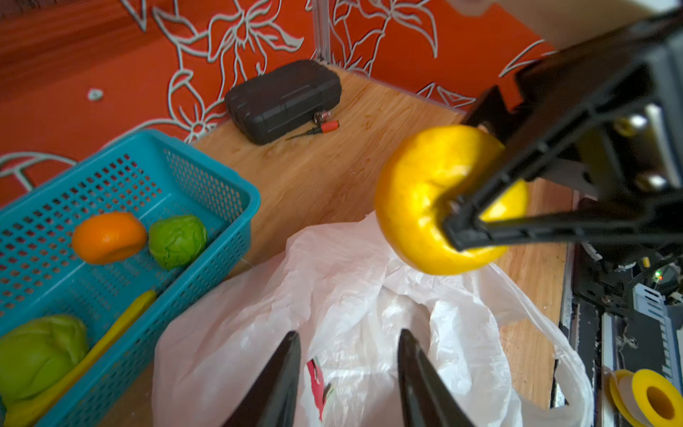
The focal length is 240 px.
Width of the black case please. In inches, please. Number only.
5.5
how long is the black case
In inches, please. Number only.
9.8
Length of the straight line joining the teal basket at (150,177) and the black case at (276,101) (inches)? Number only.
10.1
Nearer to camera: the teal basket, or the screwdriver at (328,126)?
teal basket
